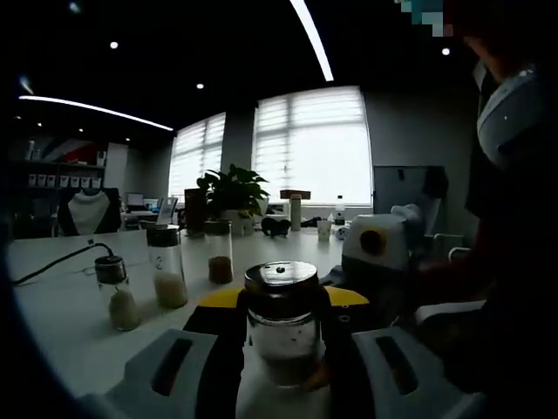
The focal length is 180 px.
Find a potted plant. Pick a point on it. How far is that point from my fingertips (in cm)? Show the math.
Where the fingertips would meet: pixel (281, 279), depth: about 12.4 cm
Potted plant: pixel (233, 192), depth: about 90.9 cm
Ahead = object depth - fingertip depth = 90.9 - 12.4 = 78.5 cm
Right of the fingertips: about -26.2 cm
Down from the fingertips: about -13.2 cm
Straight-line distance = sqrt(ahead^2 + right^2 + down^2) = sqrt(78.5^2 + (-26.2)^2 + (-13.2)^2) = 83.8 cm
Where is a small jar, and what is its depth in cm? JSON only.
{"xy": [218, 230], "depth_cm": 32.6}
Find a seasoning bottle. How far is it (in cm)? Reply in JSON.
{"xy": [163, 237], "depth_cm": 20.8}
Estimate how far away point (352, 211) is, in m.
2.242
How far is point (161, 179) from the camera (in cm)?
371.1
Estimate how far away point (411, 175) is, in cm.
167.1
